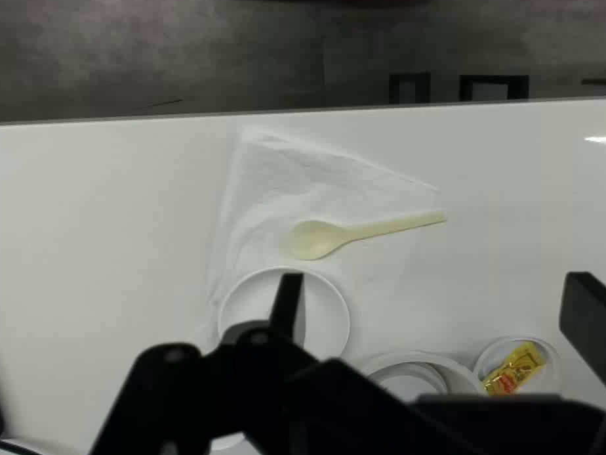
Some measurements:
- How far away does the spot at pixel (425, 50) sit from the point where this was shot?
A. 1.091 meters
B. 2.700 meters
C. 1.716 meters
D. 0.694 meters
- A
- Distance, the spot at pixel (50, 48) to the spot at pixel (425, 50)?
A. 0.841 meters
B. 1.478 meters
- A
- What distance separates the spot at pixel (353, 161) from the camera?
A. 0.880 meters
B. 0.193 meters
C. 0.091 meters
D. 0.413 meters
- D
